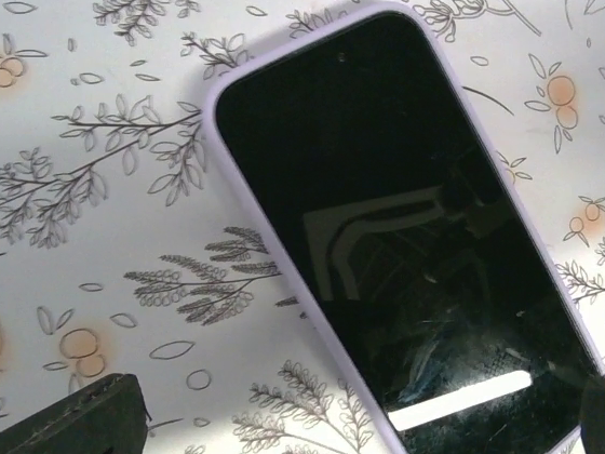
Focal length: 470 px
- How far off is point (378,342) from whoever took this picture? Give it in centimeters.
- ~13.3 cm
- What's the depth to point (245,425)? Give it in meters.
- ~0.136 m
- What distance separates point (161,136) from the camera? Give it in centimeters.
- ~13.5 cm
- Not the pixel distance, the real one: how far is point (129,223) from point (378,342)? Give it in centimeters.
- ~7.7 cm
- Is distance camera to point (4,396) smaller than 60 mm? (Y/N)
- N
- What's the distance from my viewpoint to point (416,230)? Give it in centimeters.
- ~13.6 cm
